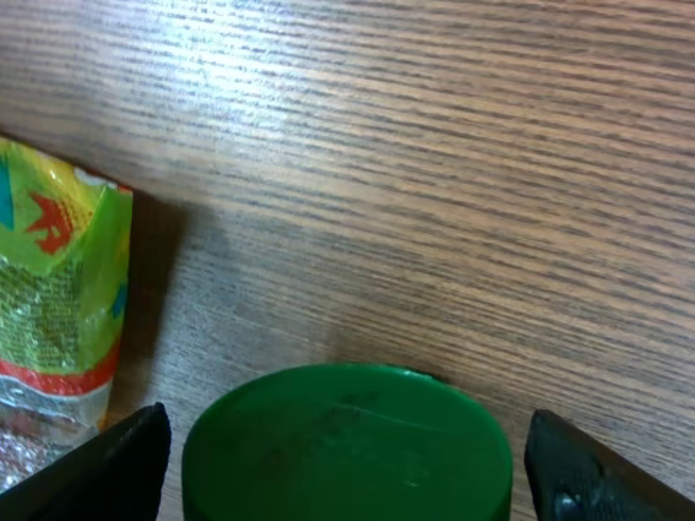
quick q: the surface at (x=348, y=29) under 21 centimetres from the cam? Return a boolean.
true
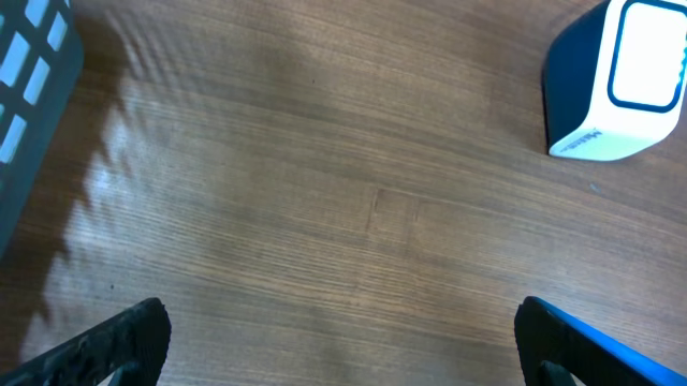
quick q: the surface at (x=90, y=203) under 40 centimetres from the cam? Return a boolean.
true
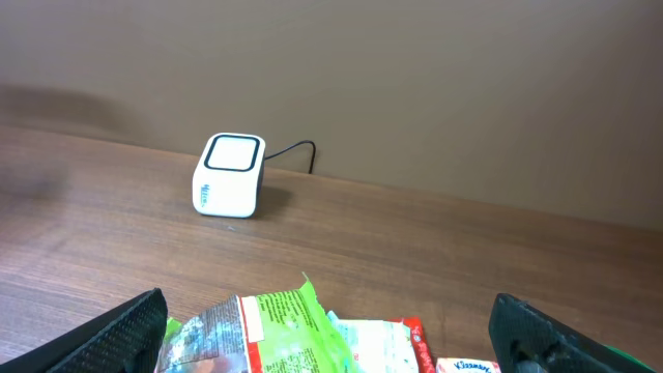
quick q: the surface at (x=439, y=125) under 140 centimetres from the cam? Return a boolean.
true
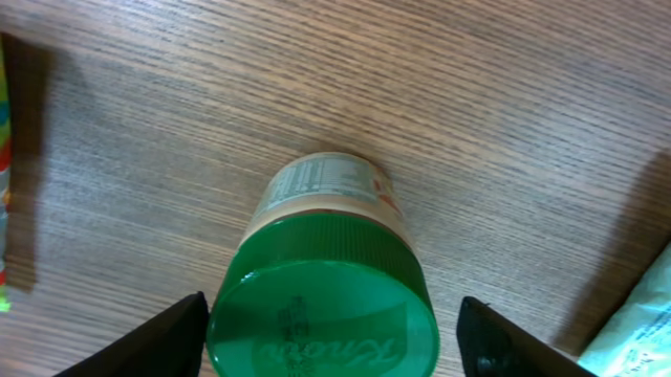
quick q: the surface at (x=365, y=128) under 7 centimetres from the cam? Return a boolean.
false
